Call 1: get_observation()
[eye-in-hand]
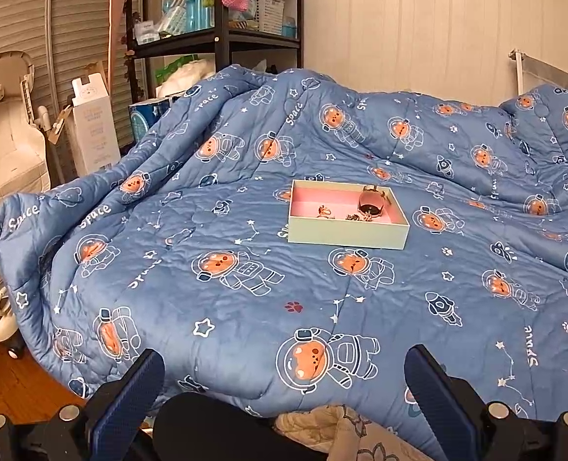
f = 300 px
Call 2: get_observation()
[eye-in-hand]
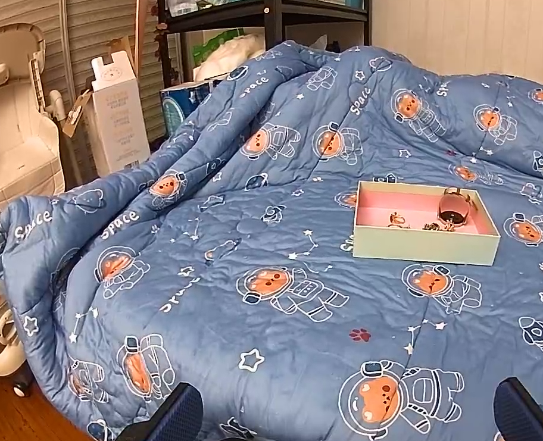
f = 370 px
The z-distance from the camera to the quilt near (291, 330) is 0.362m.
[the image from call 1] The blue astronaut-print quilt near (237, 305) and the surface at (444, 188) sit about 0.617m from each other.
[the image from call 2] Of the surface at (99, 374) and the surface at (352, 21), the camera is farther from the surface at (352, 21).
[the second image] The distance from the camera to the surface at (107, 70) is 0.767m.
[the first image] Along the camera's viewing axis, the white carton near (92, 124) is 0.689m out.
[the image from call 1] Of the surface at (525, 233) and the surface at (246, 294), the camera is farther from the surface at (525, 233).
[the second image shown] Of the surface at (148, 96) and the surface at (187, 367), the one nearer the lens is the surface at (187, 367).
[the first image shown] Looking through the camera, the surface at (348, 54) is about 1.415m away.
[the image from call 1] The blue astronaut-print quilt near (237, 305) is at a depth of 0.358m.
